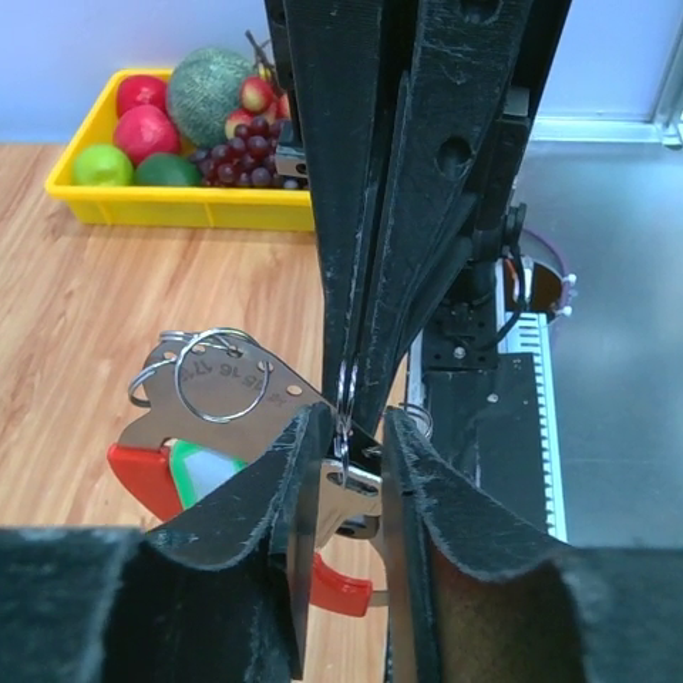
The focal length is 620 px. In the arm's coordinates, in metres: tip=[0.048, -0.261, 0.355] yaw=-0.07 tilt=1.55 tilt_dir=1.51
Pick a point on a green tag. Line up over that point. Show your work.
Green tag: pixel (204, 468)
Going straight down, the gripper lands at: (356, 459)
Offset right in the image ≈ -0.044 m
Offset up in the image ≈ 0.001 m
Image right, in the arm's axes = (cos(yaw), sin(yaw)) = (cos(-0.07), sin(-0.07)) = (0.998, -0.070)
Image up, in the arm's axes = (-sin(yaw), cos(yaw)) = (0.070, 0.998)
Move = offset right * image right + offset up * image up = -0.044 * (0.998, -0.070) + 0.001 * (0.070, 0.998) = (-0.044, 0.004) m
New position = tip + move = (0.048, -0.261) + (-0.044, 0.004) = (0.004, -0.257) m
Distance to move = sqrt((-0.044)^2 + 0.004^2) = 0.044 m
Lined up before the move (within 0.02 m)? 0.044 >= 0.02, so no
